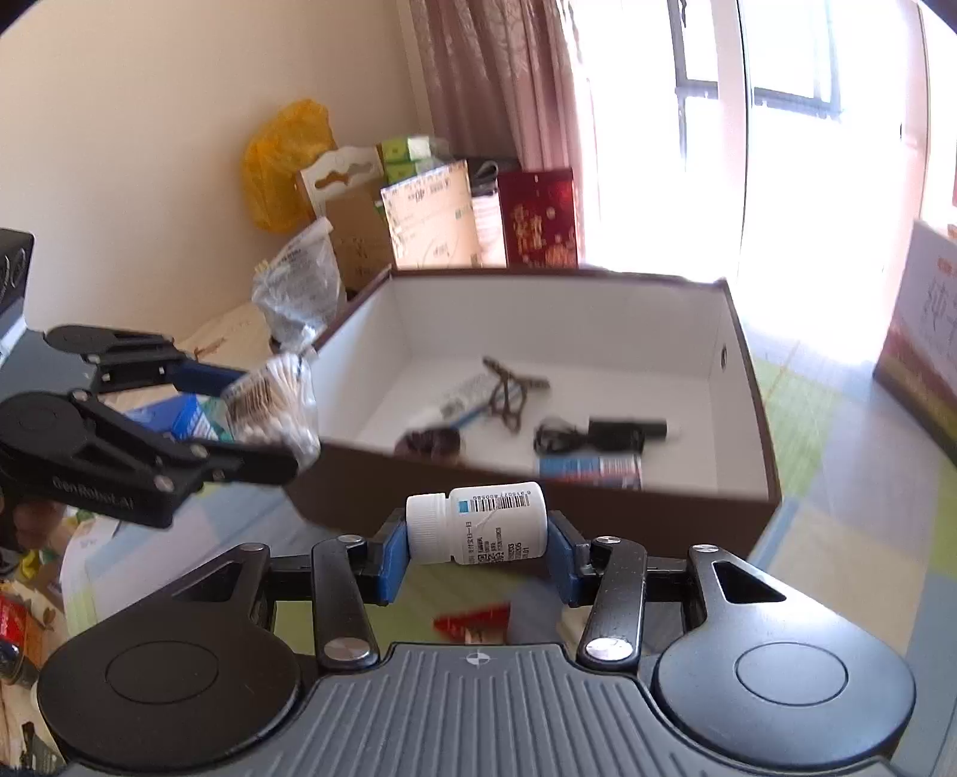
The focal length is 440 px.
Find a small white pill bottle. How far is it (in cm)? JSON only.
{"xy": [478, 526], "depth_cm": 11.7}
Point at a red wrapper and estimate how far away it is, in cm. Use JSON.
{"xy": [472, 618], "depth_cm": 24.1}
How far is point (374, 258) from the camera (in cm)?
114.1
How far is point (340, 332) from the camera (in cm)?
37.1
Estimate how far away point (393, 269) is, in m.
0.43
